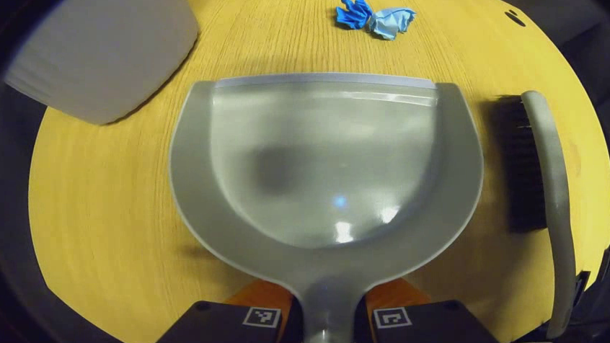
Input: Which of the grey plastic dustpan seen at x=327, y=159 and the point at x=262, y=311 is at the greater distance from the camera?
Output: The grey plastic dustpan seen at x=327, y=159 is the more distant one.
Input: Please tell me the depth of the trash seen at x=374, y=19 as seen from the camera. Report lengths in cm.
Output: About 15.8 cm from the camera.
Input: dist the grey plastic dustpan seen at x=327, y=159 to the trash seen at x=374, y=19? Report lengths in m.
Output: Around 0.155 m.
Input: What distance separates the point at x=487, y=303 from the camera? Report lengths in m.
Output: 0.119 m from the camera.
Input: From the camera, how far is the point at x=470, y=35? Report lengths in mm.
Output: Roughly 175 mm from the viewpoint.
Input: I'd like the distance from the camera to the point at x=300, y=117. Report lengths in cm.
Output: The camera is 15.8 cm from the point at x=300, y=117.
